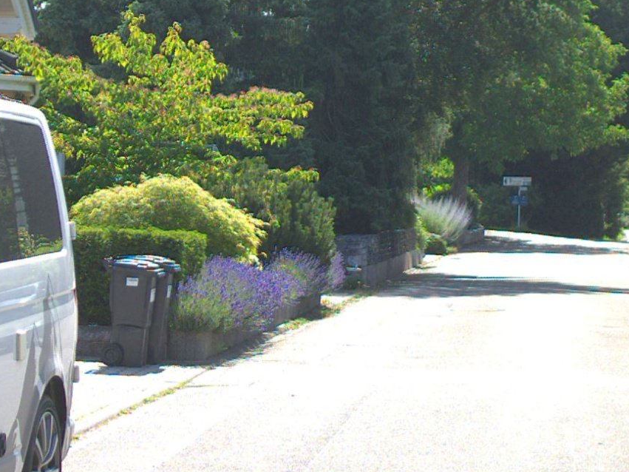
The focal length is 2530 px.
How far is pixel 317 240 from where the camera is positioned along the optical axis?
3309 centimetres

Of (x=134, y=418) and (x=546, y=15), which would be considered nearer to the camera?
(x=134, y=418)

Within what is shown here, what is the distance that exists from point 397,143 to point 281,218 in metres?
16.1

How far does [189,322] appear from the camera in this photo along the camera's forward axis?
23.4m

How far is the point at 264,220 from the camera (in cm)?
2836

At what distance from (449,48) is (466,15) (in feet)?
4.35

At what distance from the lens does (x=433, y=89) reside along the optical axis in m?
53.4

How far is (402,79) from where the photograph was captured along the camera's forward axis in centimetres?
4824

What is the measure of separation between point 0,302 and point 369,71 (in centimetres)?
3960

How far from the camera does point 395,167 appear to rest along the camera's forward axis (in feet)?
161

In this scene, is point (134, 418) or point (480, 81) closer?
point (134, 418)

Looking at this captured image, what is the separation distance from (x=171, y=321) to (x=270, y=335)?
439 cm

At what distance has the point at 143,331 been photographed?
2228 centimetres

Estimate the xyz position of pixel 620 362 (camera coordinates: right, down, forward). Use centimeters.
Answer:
(290, 119, 2426)

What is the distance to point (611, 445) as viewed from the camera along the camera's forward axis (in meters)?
15.7

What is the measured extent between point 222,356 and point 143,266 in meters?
1.59

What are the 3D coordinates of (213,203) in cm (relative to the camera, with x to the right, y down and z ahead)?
(-112, -35, 2792)

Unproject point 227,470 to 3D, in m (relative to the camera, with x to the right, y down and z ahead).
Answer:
(-0.47, 1.26, 13.68)

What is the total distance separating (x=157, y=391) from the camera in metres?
19.1

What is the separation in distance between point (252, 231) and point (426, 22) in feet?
73.3
